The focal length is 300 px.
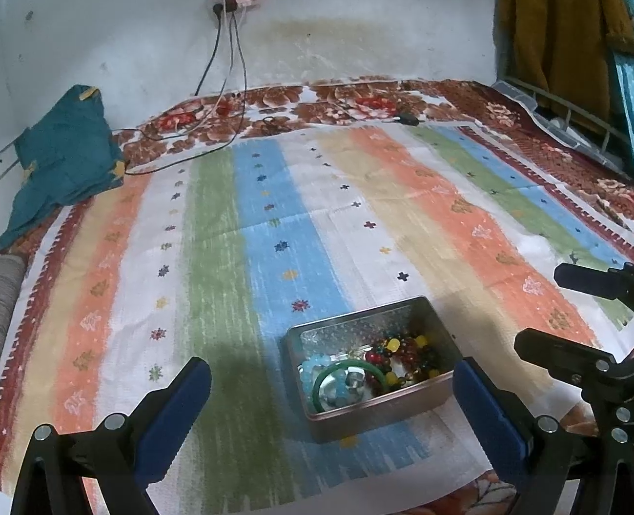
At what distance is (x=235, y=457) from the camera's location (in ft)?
0.730

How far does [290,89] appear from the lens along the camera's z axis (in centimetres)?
95.4

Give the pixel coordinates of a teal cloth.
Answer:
(65, 161)

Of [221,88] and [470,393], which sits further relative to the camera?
[221,88]

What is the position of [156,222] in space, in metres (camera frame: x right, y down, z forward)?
(-0.307, -0.072, 0.516)

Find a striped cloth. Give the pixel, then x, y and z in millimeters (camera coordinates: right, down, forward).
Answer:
(276, 228), at (-65, -46, 481)

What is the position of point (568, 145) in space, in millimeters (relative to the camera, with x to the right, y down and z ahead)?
(971, -466, 804)

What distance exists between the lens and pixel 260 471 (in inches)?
8.35

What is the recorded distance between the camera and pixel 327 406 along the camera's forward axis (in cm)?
26.2

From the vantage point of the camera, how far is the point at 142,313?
14.05 inches

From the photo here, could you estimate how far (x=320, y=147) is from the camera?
719mm

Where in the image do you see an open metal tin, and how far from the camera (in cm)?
[377,417], 22.5 cm

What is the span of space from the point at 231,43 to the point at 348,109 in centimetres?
49.1

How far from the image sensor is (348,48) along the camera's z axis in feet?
3.059

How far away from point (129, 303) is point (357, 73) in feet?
3.603

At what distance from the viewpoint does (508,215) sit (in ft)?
1.640

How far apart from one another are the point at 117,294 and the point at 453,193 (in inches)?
24.71

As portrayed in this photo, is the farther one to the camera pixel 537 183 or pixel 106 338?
pixel 537 183

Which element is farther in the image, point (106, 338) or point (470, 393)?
point (106, 338)

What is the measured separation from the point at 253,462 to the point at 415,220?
42.1cm
